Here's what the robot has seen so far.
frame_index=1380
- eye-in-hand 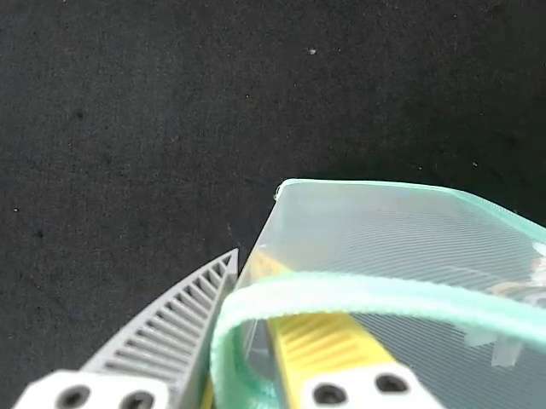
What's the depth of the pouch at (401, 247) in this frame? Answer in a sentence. It's roughly 20.5 centimeters from the lens.
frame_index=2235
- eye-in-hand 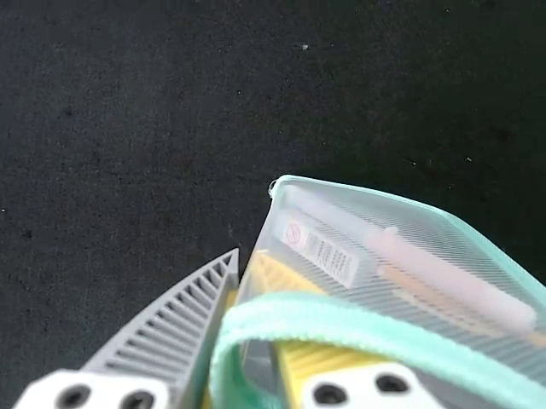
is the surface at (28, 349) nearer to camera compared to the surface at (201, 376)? Nope
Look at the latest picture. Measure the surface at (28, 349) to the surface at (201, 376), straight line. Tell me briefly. About 19.2 centimeters apart.
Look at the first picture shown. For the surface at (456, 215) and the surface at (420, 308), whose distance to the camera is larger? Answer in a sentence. My answer is the surface at (456, 215).
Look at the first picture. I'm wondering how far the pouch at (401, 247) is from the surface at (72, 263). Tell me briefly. ~18.7 centimeters
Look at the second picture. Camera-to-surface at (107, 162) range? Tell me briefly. 22.3 centimeters or so.
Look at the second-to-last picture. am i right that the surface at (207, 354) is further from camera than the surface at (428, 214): Nope
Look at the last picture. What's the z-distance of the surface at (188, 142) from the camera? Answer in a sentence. It's 22.1 centimeters away.
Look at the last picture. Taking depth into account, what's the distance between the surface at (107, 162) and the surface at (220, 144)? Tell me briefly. Straight line: 6.6 centimeters.
